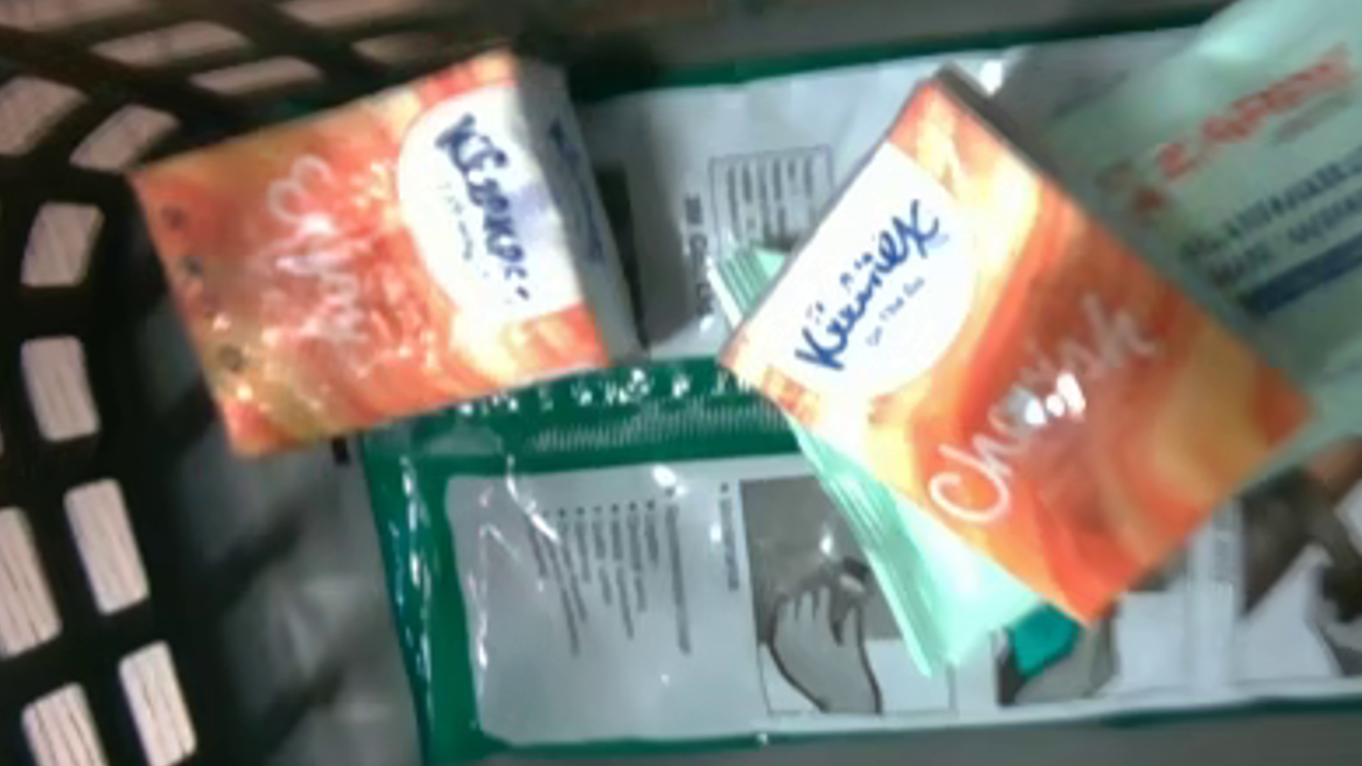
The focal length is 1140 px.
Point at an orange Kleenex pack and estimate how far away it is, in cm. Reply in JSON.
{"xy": [971, 341], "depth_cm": 16.5}
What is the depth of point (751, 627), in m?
0.231
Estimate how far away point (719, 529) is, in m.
0.226
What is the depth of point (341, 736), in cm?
26.1
